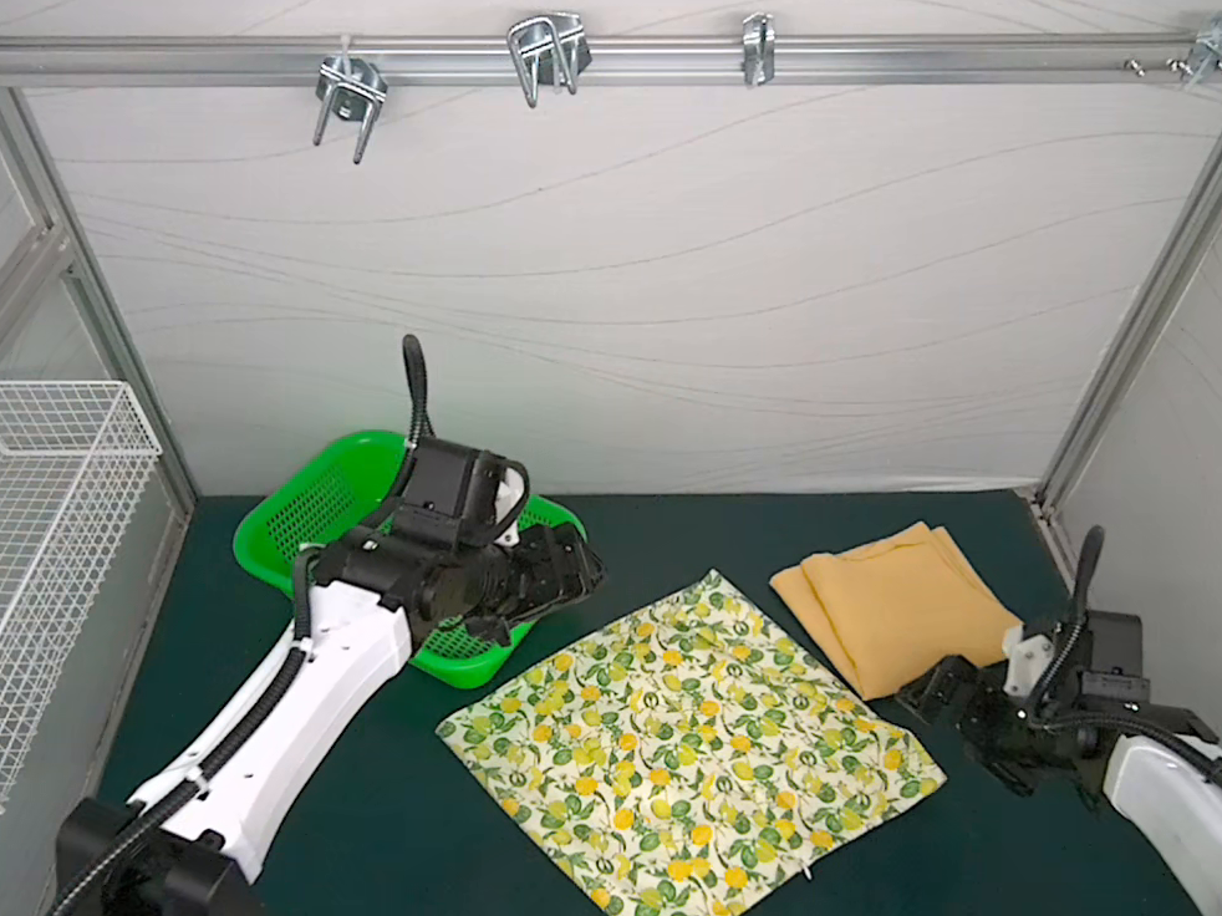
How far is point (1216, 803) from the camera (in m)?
0.54
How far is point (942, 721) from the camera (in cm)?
80.7
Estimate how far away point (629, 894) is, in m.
0.88
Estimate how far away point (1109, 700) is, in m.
0.65
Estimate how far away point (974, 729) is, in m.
0.80
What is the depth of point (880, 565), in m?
1.15
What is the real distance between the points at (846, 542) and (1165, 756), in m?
0.61
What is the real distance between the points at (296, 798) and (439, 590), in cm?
15.3
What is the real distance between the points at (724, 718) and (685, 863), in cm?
17.6
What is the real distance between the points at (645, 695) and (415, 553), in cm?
50.3
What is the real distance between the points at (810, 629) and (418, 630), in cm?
63.3
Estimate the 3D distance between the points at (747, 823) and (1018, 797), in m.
0.26
